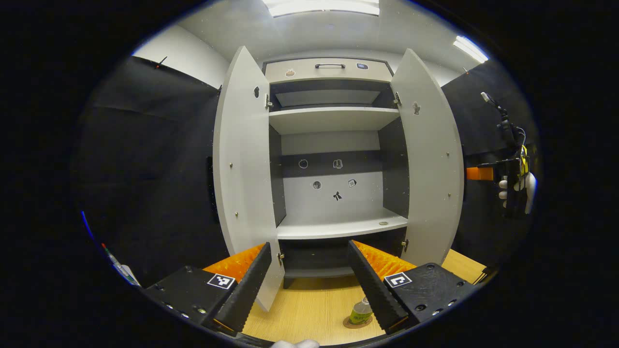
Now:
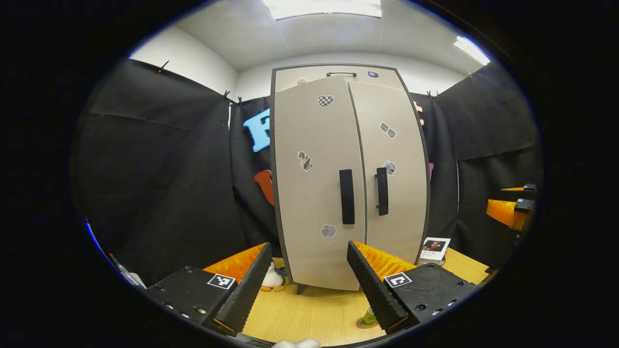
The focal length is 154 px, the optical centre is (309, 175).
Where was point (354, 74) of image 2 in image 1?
[342, 66]
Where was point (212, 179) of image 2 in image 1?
[203, 170]
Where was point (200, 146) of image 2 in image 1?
[192, 137]
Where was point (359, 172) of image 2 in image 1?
moved
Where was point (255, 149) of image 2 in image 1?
hidden
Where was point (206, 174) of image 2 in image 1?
[197, 165]
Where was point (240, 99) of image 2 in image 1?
hidden
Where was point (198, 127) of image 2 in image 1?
[191, 119]
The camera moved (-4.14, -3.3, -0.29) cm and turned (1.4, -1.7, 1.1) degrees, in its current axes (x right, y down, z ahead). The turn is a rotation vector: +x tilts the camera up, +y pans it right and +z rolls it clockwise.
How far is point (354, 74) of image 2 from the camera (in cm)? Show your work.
Match in image 1: (342, 66)
Lens distortion: too large to triangulate
Estimated depth ≈ 43.9 cm
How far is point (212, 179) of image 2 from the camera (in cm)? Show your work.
Match in image 1: (203, 170)
Lens distortion: too large to triangulate
Estimated depth ≈ 84.1 cm
